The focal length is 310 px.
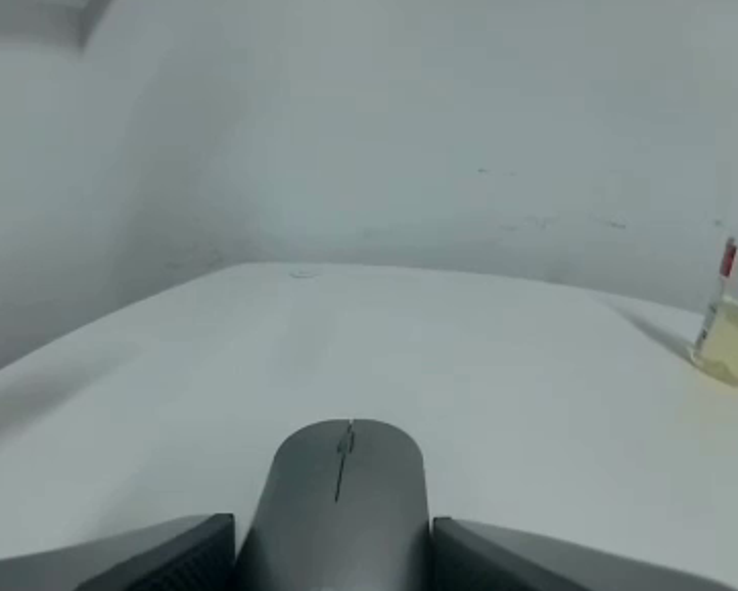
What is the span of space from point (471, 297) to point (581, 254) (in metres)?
0.329

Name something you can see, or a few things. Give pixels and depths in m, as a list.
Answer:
- computer mouse (334, 555): 0.059 m

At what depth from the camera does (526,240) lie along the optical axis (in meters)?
0.570

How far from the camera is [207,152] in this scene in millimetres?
644

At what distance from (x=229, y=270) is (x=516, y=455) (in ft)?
1.844

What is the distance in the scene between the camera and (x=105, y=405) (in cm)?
16.7

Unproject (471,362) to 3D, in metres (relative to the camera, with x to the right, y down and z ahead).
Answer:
(0.081, 0.051, 0.237)

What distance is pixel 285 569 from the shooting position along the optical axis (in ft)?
0.184

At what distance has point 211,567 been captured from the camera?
53mm

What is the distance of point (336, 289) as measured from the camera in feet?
1.388

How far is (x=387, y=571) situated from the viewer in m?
0.059

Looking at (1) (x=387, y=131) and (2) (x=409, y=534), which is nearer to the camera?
(2) (x=409, y=534)

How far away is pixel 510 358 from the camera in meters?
0.243

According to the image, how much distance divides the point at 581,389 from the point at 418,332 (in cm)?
14.5

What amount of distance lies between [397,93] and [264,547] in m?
0.660

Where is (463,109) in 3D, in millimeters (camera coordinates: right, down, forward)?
(169, -334, 535)

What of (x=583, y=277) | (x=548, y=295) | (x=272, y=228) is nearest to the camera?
(x=548, y=295)

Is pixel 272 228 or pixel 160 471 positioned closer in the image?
pixel 160 471
